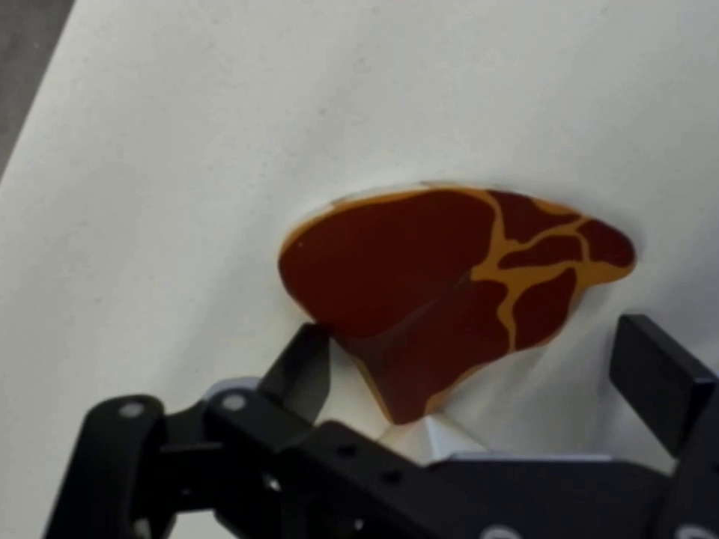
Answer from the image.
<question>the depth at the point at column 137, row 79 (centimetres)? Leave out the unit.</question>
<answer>13.8</answer>
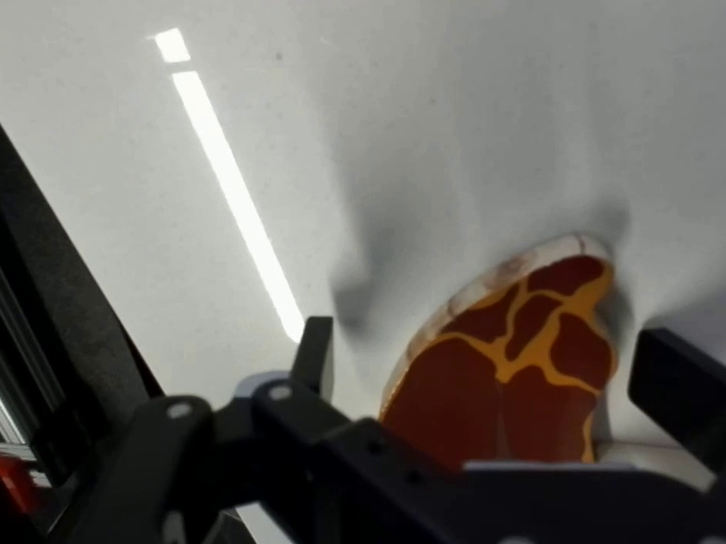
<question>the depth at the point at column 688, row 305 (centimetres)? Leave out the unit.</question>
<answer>14.4</answer>
